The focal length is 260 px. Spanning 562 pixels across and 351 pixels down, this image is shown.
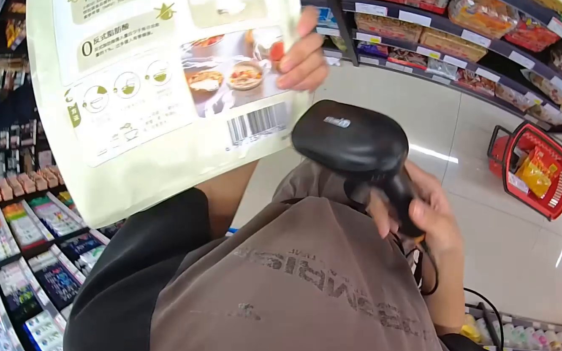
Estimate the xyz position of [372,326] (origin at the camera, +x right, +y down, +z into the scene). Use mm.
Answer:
(79, 128, 186)

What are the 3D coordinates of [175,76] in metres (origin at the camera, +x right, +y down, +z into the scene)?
(-0.084, -0.082, 0.188)

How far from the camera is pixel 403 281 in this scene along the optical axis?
0.956 feet

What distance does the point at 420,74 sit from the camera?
1.075 metres

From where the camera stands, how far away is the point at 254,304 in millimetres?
157

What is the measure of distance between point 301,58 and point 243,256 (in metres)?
0.189

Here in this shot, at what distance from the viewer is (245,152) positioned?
240 millimetres

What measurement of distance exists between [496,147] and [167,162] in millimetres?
1346

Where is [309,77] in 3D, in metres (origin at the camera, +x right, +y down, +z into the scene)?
(0.028, -0.098, 0.246)

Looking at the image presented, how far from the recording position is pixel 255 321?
0.481ft

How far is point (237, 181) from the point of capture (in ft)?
1.100

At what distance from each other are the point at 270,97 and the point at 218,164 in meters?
0.081

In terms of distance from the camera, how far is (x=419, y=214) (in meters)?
0.194

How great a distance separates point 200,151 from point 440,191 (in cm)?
23.3

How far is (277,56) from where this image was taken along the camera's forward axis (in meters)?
0.234

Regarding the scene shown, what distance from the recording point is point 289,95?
25.1cm
